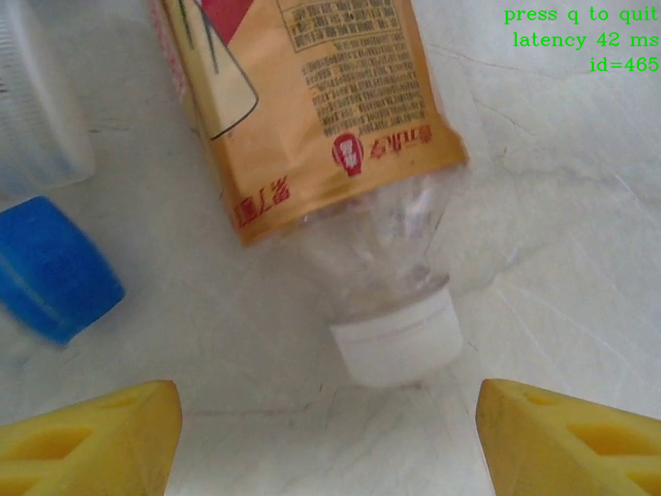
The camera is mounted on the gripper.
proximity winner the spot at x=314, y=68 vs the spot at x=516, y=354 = the spot at x=314, y=68
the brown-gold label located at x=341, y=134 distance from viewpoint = 3 in
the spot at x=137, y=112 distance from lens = 5 in
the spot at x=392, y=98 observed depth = 3 in
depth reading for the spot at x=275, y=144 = 3 in
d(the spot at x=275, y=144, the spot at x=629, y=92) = 6 in
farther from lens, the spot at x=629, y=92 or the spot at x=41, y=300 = the spot at x=629, y=92
